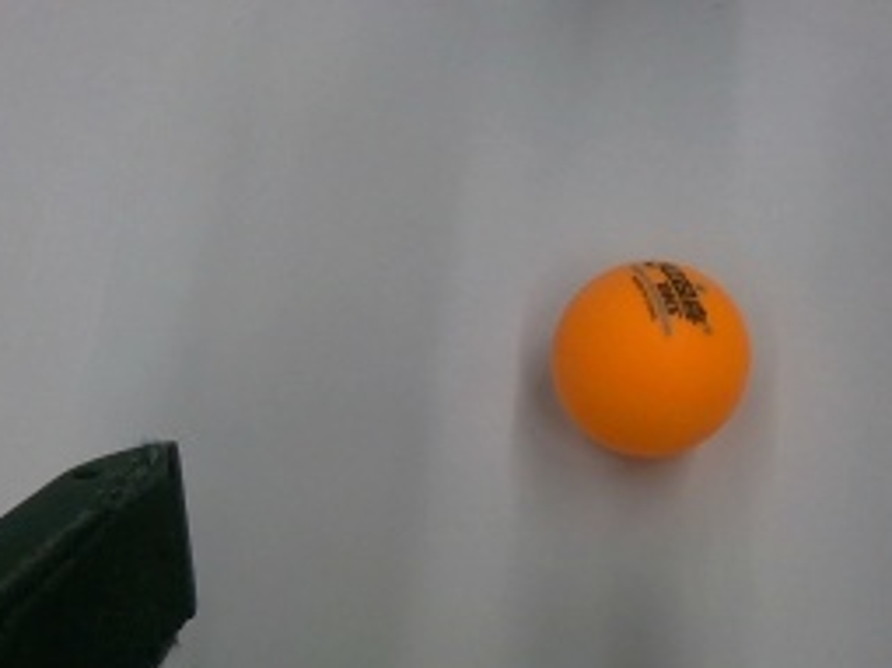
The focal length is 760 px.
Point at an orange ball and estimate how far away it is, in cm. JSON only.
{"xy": [648, 358], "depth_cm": 14.0}
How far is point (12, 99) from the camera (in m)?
0.23
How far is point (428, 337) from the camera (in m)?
0.19
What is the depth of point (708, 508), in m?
0.17
